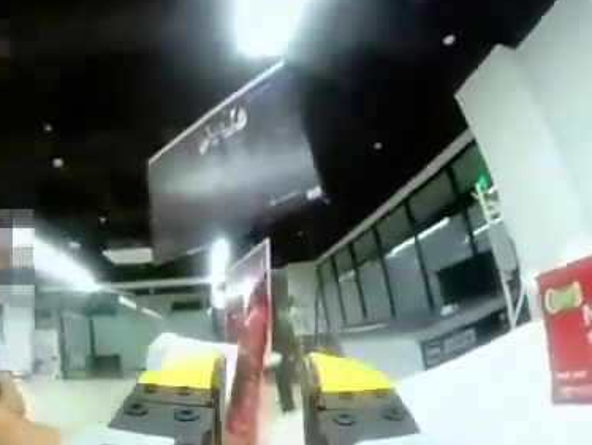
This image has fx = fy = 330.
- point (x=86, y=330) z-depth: 4.13 m
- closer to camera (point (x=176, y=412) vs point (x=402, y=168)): Point (x=176, y=412)
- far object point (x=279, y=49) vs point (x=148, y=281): Point (x=148, y=281)
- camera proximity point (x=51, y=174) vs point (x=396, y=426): Point (x=396, y=426)
